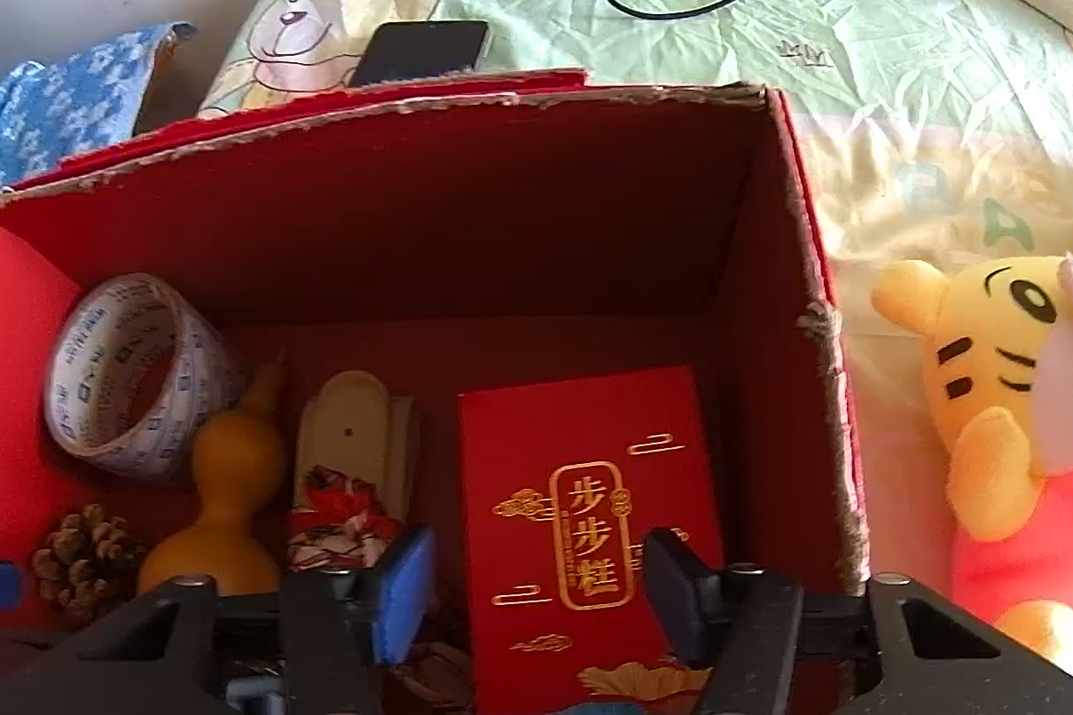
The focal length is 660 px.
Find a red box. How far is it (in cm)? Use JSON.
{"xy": [570, 467], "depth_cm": 20.6}
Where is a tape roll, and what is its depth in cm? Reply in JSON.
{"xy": [131, 323], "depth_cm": 25.7}
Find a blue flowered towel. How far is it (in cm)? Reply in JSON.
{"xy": [48, 114], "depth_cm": 41.0}
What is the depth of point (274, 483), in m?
0.23
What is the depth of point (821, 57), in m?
0.33
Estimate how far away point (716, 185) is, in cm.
18.9
